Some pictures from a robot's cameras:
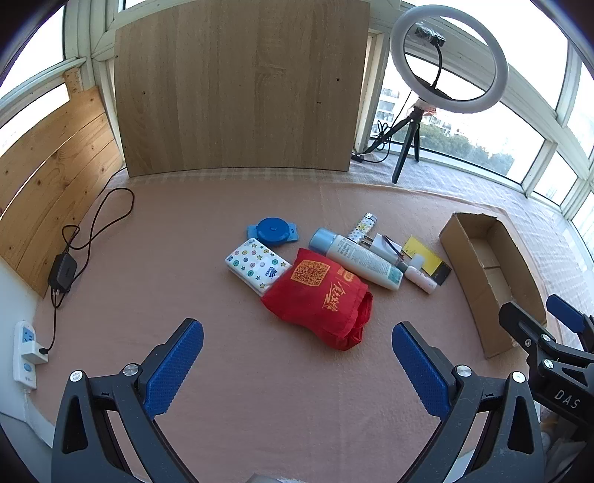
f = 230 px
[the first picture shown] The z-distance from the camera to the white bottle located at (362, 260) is 30.6cm.
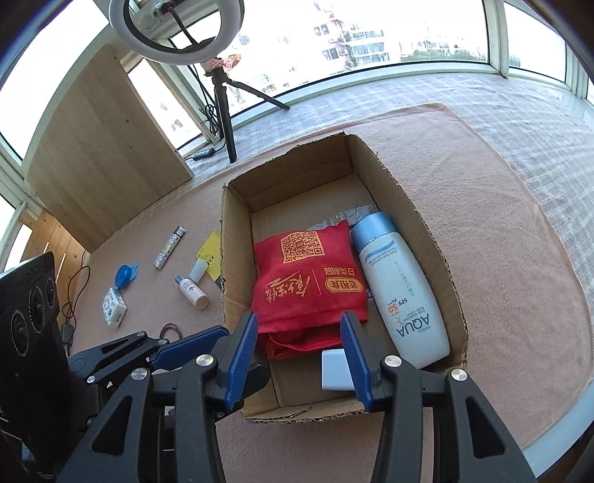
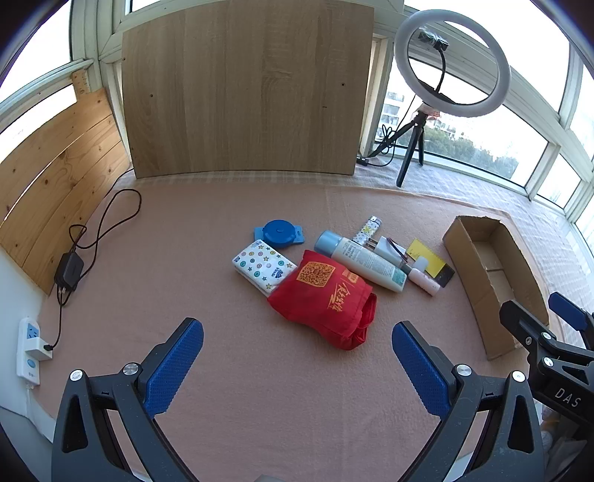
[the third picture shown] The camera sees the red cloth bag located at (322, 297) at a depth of 25.0cm.
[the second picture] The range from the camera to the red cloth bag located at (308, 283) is 18.1cm.
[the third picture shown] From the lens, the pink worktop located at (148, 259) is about 31.9cm away.
